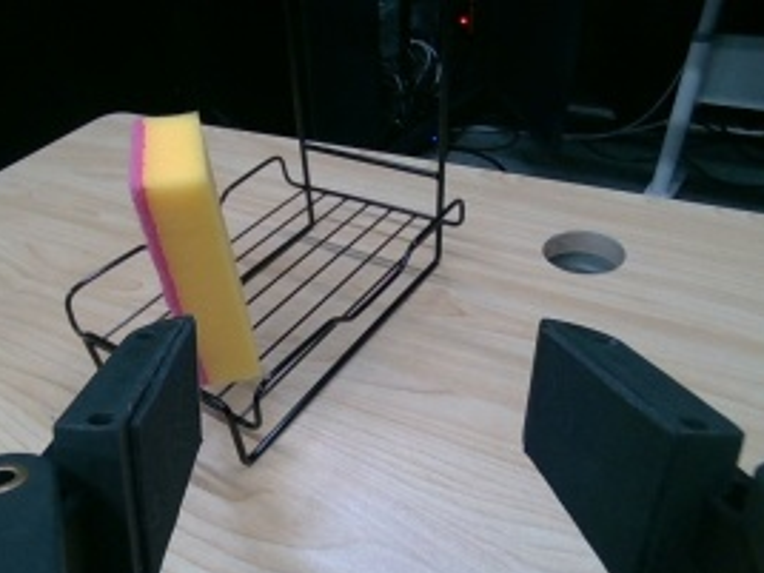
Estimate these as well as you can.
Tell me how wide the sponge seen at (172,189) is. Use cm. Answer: approx. 3.0 centimetres
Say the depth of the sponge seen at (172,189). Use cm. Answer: approx. 23.0 centimetres
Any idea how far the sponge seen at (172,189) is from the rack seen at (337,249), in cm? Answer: approx. 22.1 centimetres
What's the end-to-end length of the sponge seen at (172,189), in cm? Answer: approx. 12.3 centimetres
